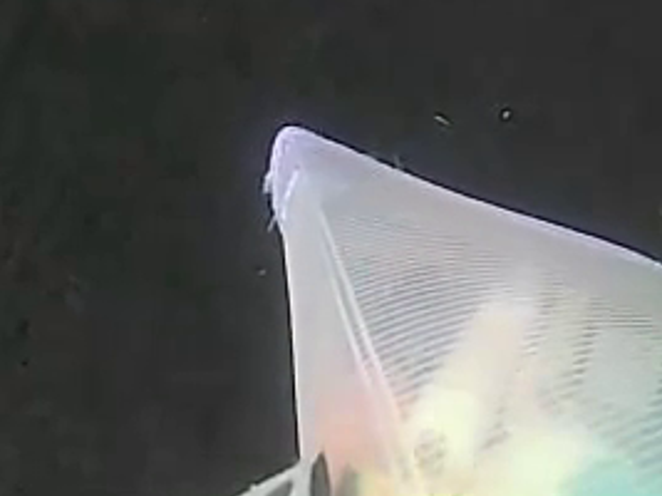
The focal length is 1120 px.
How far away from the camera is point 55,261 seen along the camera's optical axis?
27.4cm

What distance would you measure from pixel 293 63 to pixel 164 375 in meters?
0.082

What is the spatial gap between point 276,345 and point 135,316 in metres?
0.034

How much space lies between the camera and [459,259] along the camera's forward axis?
0.797 feet

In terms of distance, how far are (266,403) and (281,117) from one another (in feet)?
0.230

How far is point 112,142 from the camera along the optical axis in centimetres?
27.7

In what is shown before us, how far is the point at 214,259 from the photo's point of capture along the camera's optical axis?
0.278 meters

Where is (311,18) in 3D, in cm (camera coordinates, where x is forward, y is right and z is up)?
(28.4, -0.5, 5.6)

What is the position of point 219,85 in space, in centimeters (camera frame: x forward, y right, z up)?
(28.1, -2.7, 3.9)

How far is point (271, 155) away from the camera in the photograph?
27.9 cm

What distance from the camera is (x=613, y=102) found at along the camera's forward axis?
0.292 meters

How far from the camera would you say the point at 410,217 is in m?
0.255

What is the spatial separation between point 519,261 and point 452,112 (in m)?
0.053

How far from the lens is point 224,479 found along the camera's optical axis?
0.900 ft

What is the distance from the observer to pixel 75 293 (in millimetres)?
274

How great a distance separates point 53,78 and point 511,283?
0.391 feet

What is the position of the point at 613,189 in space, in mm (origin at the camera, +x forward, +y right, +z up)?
(291, 74, 15)

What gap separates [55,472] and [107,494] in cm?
1.3
